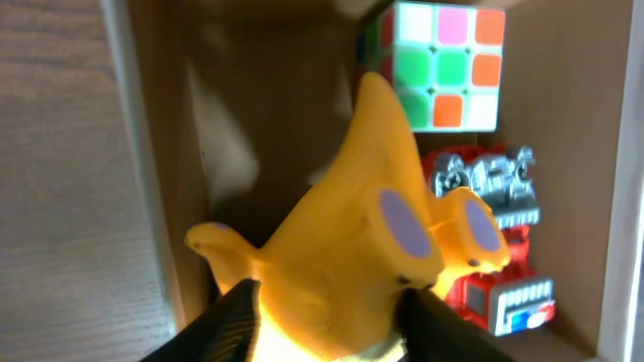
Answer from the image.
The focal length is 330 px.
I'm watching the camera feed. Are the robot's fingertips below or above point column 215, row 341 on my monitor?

The robot's fingertips appear above point column 215, row 341 in the image.

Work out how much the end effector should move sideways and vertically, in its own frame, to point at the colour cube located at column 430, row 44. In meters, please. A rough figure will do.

The alignment correction needed for the colour cube located at column 430, row 44 in gripper coordinates is 0.05 m right and 0.06 m up.

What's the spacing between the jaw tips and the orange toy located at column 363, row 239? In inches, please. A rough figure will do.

The fingertips are 1 in from the orange toy located at column 363, row 239.

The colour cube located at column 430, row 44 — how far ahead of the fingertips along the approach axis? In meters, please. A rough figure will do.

About 0.09 m.

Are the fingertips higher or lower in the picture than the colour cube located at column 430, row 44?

The fingertips are lower in the picture.

